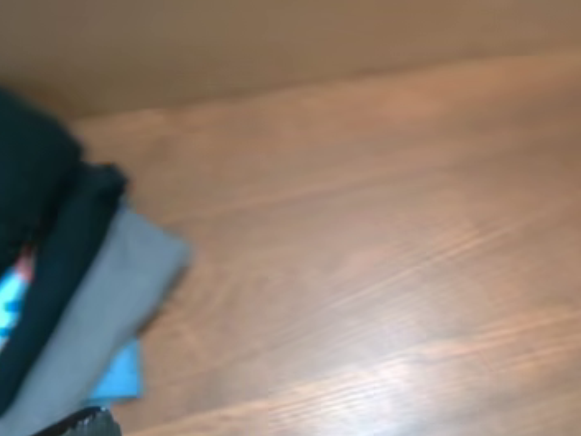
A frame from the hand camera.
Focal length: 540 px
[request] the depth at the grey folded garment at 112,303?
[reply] about 51 centimetres
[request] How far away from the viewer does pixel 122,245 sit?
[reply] about 53 centimetres
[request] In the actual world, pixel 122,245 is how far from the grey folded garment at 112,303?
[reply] about 6 centimetres
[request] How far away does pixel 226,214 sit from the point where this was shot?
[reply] about 62 centimetres
